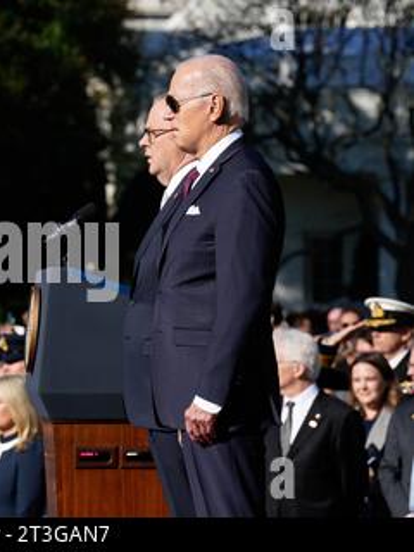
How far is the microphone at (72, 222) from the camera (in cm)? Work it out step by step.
Edges: (45, 239), (95, 205)
Physical size parallel to the image plane ≈ 17.5 cm
Size in the image = sqrt((95 - 45)^2 + (239 - 205)^2) = 60 px
Focal length ≈ 4300 px
Distance = focal length * physical size / size in the image = 4300 * 17.5 / 60 = 1254.2 cm
